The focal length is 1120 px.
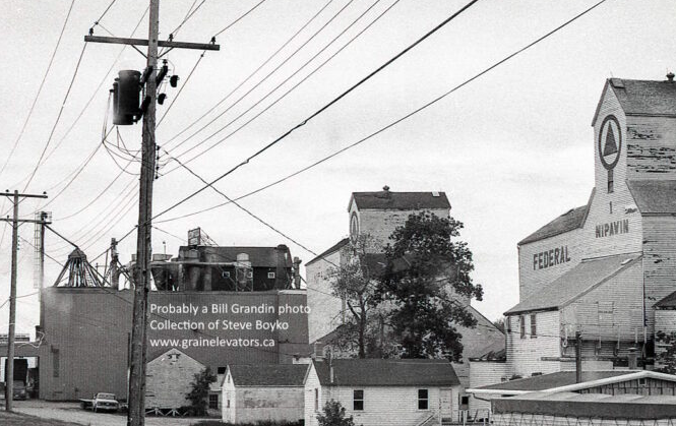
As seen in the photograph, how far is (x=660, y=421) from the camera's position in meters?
27.8

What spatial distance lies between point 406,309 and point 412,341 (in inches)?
84.3

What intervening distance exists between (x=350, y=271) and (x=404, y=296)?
4.37m

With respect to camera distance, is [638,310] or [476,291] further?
[476,291]

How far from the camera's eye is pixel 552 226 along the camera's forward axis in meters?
76.0

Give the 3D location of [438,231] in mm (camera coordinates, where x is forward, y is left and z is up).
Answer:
(74790, -6755, -1227)

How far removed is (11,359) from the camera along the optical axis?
73453 mm

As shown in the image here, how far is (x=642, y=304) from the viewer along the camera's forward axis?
59822 mm

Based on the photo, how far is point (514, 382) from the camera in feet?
178

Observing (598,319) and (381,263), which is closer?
(598,319)

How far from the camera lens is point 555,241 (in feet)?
239

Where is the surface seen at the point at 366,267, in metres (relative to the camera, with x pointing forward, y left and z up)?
(75.38, -1.92, -3.71)

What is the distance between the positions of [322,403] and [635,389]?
26719 mm

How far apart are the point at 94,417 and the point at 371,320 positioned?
20.5 meters

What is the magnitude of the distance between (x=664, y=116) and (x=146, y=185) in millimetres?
36810

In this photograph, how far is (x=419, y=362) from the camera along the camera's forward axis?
222ft

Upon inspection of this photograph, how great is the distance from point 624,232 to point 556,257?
1059 centimetres

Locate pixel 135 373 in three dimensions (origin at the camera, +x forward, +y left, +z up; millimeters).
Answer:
(35933, 6436, -5126)

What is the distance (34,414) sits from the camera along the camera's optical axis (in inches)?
2839

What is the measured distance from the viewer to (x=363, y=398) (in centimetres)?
6590

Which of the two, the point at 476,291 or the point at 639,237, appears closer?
the point at 639,237
